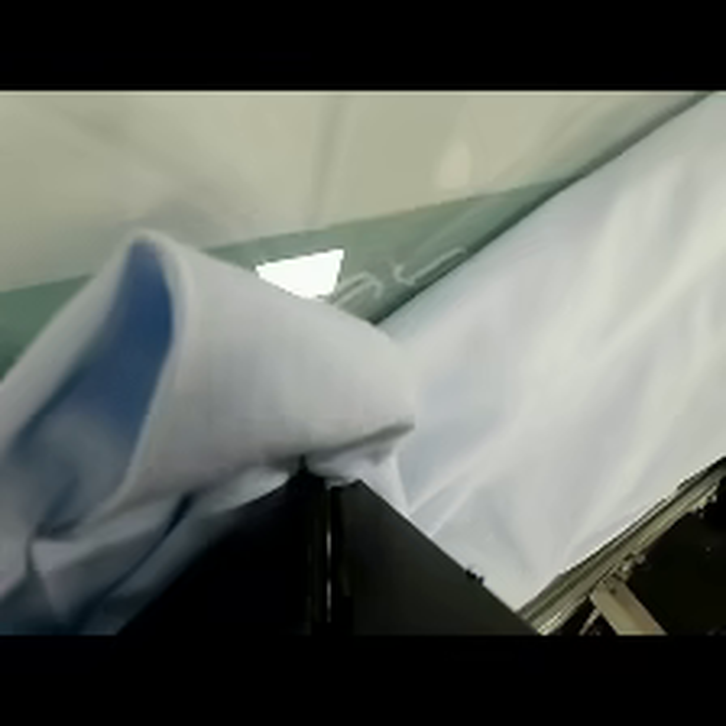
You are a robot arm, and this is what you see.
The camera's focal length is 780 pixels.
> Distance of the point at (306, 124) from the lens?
14.5 cm
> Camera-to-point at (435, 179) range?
18.1 cm
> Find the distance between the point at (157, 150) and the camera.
12.7 cm
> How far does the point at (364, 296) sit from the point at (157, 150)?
7.4 cm
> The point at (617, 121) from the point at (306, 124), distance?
11.8 cm
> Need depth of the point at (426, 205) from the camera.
18.5 cm
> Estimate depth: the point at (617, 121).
22.2 cm
